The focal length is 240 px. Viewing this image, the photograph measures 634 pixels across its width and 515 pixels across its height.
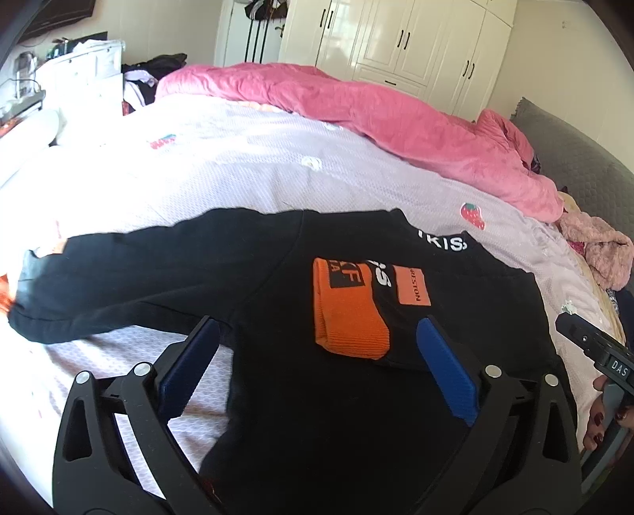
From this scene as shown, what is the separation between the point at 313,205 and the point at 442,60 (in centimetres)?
277.0

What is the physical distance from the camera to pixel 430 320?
0.330 feet

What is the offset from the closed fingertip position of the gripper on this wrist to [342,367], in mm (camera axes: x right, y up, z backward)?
(18, -45, -26)

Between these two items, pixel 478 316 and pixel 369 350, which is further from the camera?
pixel 478 316

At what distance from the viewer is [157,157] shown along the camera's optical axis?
0.303m

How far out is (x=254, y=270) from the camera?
19.0 centimetres

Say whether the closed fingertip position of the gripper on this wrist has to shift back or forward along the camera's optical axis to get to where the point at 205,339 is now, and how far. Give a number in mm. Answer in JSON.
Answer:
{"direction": "back", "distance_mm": 37}

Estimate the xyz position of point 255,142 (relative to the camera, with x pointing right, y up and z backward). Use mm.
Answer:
(-105, 189, -380)

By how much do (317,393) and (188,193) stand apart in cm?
25.7

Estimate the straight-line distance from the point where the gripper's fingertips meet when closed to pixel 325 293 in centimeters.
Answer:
6.4

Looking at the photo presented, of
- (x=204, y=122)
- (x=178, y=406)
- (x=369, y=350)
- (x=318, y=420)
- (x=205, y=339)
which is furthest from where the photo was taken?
(x=204, y=122)

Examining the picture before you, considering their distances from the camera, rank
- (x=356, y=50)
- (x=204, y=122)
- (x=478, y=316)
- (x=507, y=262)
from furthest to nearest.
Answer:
1. (x=356, y=50)
2. (x=204, y=122)
3. (x=507, y=262)
4. (x=478, y=316)

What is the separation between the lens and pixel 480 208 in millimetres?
418

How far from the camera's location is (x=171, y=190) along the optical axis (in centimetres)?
25.8

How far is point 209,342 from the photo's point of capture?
0.096 meters

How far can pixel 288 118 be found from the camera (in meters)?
0.490

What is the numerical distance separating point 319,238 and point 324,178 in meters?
0.146

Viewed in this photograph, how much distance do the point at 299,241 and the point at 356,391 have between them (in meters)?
0.143

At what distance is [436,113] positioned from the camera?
1.615 feet

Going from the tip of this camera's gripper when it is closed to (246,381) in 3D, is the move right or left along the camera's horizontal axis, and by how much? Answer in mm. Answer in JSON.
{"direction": "left", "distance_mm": 41}

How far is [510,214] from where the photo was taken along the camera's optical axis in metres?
0.447

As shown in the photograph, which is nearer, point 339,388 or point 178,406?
point 178,406

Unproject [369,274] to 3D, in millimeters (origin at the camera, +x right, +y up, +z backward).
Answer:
(47, -19, -215)

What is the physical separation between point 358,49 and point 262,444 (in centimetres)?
278.3

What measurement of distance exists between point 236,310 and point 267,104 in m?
0.637

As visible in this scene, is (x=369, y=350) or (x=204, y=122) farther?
(x=204, y=122)

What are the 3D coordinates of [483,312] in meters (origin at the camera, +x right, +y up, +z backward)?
(0.189, -0.068, -0.224)
